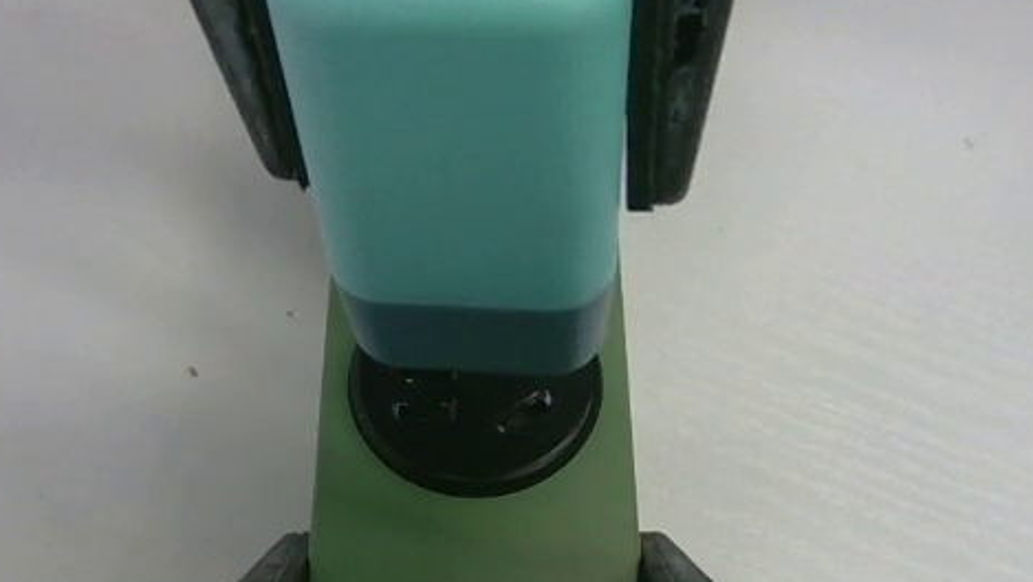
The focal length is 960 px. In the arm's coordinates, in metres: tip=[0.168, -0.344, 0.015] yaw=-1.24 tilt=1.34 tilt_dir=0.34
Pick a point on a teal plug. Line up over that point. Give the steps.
Teal plug: pixel (450, 102)
Going straight down, the gripper lands at: (483, 554)
Gap right in the image ≈ 0.000 m
Gap up in the image ≈ 0.002 m
Image right, in the arm's axes = (cos(yaw), sin(yaw)) = (cos(-1.24), sin(-1.24)) = (0.325, -0.946)
Image up, in the arm's axes = (-sin(yaw), cos(yaw)) = (0.946, 0.325)
Move = gap right * image right + gap up * image up = 0.000 * (0.325, -0.946) + 0.002 * (0.946, 0.325) = (0.002, 0.001) m
Goal = tip + move = (0.168, -0.344) + (0.002, 0.001) = (0.170, -0.343) m
Length of the move = sqrt(0.002^2 + 0.001^2) = 0.002 m
Lined up to begin with (within 0.02 m)? 0.002 < 0.02, so yes
